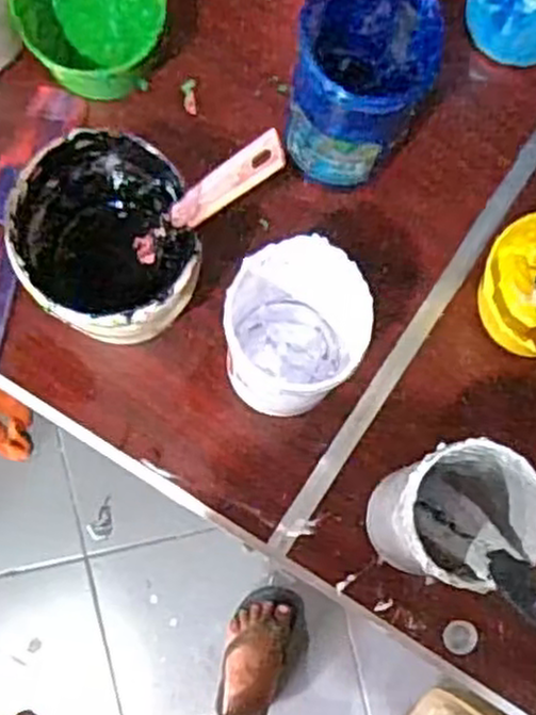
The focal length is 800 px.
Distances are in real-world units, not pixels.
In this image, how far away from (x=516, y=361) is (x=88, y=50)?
0.44 meters

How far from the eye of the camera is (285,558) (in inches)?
25.32

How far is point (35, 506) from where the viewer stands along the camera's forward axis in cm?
129.0

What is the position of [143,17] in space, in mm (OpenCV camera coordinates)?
(-100, -266, 718)

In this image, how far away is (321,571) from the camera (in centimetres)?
64.3

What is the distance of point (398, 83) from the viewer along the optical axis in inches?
23.90

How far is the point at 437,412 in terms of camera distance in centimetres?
68.2

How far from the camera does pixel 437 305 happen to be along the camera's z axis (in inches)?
27.34

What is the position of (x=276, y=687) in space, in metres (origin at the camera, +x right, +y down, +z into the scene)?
(0.014, 0.550, 1.251)

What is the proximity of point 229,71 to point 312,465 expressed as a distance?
1.095 feet

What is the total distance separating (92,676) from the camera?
1273 mm

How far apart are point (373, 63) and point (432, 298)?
0.19 meters

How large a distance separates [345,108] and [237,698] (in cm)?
90.8

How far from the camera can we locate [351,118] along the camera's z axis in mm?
618

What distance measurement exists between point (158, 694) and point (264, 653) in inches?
7.96

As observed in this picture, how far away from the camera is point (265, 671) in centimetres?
121.9

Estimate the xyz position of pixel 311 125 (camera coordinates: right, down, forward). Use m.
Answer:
(0.033, -0.166, 0.639)

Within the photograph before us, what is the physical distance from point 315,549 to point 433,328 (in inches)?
8.36
